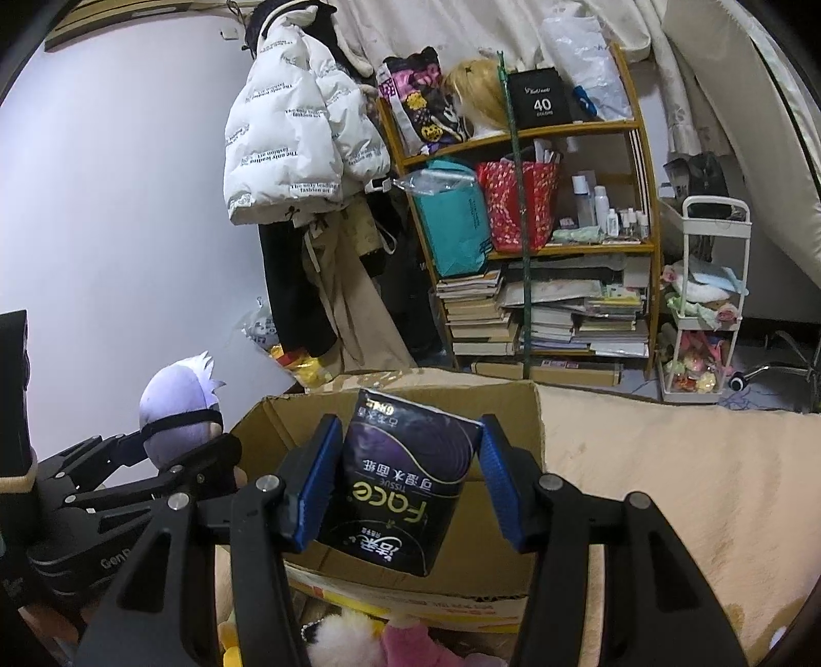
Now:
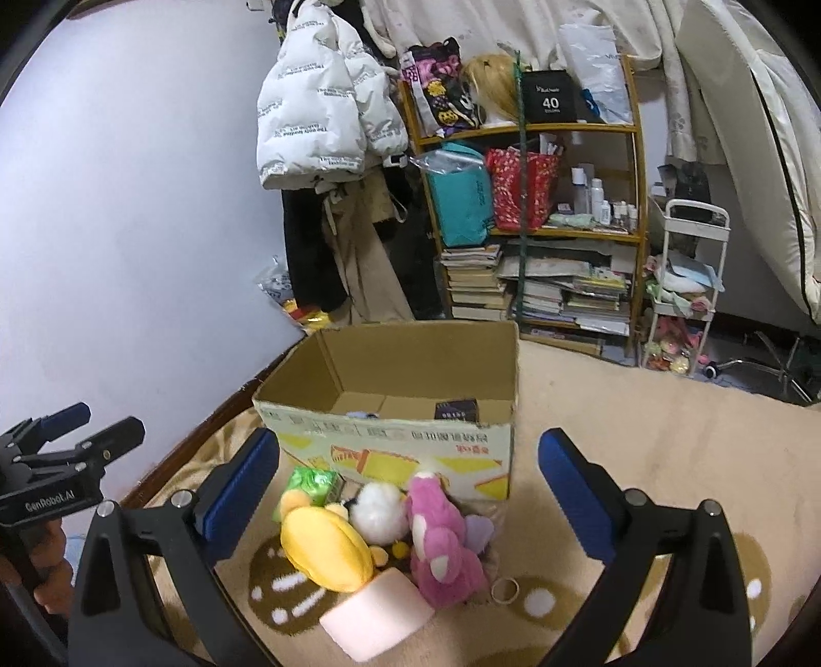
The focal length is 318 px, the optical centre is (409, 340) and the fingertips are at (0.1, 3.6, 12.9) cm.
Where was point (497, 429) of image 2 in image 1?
[509, 601]
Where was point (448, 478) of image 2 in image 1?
[440, 621]
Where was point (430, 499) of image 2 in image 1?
[409, 658]
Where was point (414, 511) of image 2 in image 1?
[390, 666]
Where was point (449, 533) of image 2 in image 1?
out of view
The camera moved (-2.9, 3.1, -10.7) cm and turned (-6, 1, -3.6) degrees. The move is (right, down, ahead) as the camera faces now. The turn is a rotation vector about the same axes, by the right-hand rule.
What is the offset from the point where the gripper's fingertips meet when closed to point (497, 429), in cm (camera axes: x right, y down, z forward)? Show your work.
Match in image 1: (509, 601)
Lens distortion: too large to triangulate
Estimated depth ≈ 20.5 cm
Right of the camera ≈ 6.1 cm
Down from the camera ≈ 6.1 cm
Offset = (right, down, depth) − fingertips = (6.1, 6.1, 20.5) − (0.1, 3.6, 12.9) = (6.0, 2.5, 7.6) cm
Is that point where the fingertips would close? no
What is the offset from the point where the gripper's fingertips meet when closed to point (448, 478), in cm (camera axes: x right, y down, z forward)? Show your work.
Match in image 1: (440, 621)
Lens distortion: too large to triangulate
Estimated depth ≈ 25.5 cm
Right of the camera ≈ 3.4 cm
Down from the camera ≈ 12.0 cm
Offset = (right, down, depth) − fingertips = (3.4, 12.0, 25.5) − (0.1, 3.6, 12.9) = (3.3, 8.4, 12.6) cm
Is that point where the fingertips would close? no
